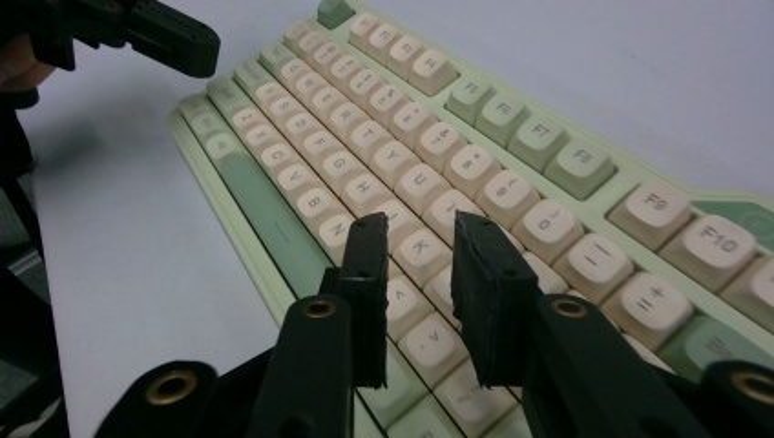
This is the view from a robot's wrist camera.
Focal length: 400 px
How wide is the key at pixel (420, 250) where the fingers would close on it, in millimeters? about 16 mm
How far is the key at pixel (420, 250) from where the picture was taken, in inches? about 5.6 in
